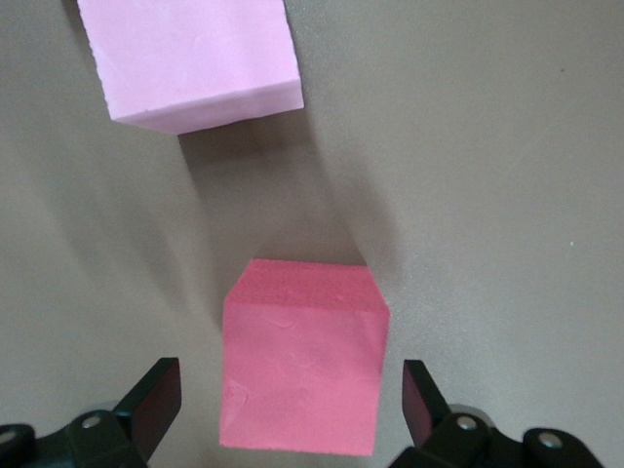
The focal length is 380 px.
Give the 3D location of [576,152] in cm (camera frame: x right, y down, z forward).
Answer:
(12.6, -4.1, 18.0)

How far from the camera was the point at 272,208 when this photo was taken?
0.186 m

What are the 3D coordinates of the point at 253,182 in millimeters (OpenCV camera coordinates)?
(-30, -27, 184)

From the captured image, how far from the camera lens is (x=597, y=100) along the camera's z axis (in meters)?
0.176

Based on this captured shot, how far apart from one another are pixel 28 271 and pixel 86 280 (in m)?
0.030

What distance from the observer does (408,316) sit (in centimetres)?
19.7

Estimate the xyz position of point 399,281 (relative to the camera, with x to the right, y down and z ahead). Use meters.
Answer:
(0.043, 0.022, 0.193)

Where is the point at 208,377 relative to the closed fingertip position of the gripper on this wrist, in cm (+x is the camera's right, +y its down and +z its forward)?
(-4.8, 1.4, 4.1)

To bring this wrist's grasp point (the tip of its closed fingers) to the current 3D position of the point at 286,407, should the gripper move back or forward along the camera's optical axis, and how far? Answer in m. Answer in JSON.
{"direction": "back", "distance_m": 0.023}

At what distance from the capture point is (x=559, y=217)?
0.612 feet

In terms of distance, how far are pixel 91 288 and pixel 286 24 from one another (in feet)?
0.532

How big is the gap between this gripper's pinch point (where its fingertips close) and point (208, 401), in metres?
0.071

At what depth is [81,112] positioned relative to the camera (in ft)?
0.585

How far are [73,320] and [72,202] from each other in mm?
63

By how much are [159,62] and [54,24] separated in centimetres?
9.8

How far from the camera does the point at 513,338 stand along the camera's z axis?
19.9 centimetres

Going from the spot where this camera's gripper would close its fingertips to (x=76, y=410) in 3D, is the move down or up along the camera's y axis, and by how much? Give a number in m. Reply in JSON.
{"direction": "down", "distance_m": 0.034}

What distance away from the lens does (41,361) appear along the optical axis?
20.3cm

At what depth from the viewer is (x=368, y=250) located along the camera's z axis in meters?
0.190

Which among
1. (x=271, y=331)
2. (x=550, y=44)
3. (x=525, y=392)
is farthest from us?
(x=525, y=392)

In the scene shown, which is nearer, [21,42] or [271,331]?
[271,331]

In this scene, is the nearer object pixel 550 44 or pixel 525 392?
pixel 550 44

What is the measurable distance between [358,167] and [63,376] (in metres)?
0.194

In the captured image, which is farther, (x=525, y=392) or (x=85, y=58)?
(x=525, y=392)

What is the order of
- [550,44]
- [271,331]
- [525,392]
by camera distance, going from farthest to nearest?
1. [525,392]
2. [550,44]
3. [271,331]

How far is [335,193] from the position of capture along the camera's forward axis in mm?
185

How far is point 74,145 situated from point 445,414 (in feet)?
0.644
